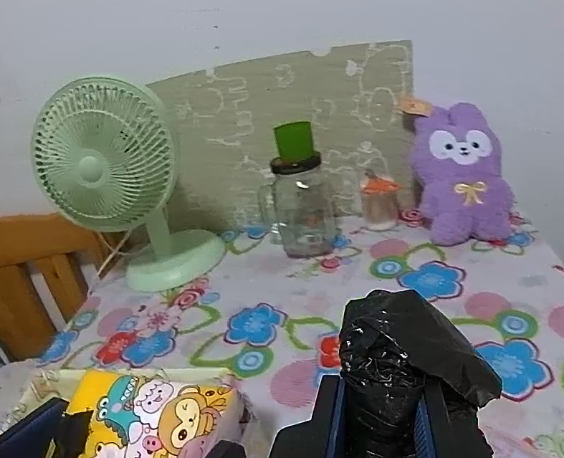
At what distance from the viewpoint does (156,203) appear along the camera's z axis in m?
0.58

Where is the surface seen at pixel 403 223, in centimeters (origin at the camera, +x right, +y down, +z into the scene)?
(19.0, -0.9, 67.8)

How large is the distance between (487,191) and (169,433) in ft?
1.81

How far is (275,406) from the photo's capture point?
0.39 m

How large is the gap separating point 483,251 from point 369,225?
0.19 meters

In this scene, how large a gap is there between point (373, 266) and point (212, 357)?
24.3cm

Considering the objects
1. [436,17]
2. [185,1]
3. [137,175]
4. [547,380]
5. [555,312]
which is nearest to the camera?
[547,380]

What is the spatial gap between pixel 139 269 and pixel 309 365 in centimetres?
36.8

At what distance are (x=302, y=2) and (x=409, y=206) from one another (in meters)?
0.38

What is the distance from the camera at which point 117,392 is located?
14.7 cm

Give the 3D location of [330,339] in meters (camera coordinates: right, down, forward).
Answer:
(0.050, 0.117, 0.458)

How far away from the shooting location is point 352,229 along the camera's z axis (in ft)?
2.28

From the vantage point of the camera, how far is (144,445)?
0.413ft

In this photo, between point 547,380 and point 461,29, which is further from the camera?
point 461,29

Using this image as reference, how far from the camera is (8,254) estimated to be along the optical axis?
0.86 meters

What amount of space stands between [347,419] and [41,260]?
924mm

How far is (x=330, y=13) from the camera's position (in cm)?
62.5

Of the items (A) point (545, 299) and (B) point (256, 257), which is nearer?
(A) point (545, 299)

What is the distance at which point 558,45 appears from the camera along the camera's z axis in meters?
0.57

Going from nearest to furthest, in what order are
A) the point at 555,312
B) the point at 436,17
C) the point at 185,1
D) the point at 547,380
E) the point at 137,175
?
the point at 547,380 → the point at 555,312 → the point at 137,175 → the point at 436,17 → the point at 185,1

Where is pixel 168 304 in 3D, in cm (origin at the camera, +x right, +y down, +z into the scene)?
(-16.2, 10.1, 60.5)

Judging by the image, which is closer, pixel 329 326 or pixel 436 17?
pixel 329 326

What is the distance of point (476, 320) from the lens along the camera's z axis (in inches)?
16.86
